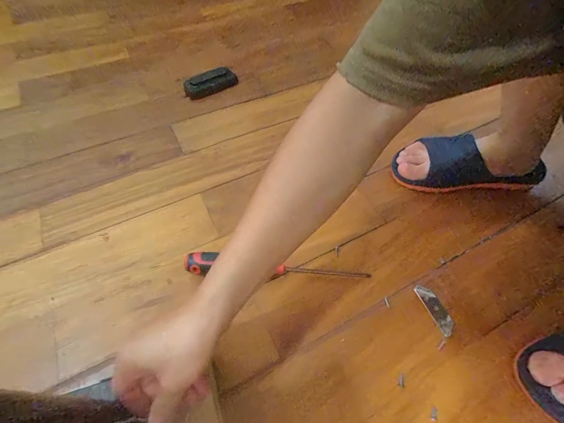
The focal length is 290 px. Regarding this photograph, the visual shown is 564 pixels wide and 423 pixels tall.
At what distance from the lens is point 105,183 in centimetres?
46.6

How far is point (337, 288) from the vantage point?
1.244ft

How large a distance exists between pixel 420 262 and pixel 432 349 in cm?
11.3

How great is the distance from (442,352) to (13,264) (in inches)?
21.92

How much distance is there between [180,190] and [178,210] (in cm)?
3.9

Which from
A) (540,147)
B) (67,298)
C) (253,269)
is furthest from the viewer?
(540,147)

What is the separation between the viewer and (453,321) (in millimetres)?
359

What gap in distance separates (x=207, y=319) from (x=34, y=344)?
0.26m

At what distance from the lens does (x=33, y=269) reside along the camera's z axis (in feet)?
1.25

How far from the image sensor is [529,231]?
398mm

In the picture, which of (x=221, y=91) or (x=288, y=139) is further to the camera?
(x=221, y=91)

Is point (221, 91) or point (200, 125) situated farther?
point (221, 91)

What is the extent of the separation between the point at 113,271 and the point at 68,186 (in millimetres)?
186

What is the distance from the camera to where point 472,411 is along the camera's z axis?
309 millimetres

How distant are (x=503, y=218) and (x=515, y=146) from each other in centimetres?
10.9

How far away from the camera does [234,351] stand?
0.33m

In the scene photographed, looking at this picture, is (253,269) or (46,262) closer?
(253,269)

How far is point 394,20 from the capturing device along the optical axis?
197mm

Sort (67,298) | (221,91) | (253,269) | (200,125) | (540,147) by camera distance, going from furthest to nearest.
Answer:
(221,91), (200,125), (540,147), (67,298), (253,269)

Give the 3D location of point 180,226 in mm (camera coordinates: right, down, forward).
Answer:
(-150, 22, 428)

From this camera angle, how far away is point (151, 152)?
0.51 metres

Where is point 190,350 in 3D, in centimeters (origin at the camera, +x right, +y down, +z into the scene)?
(-7.2, 10.9, 22.8)

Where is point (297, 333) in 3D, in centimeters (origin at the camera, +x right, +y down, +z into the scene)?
(1.9, 14.8, 35.2)
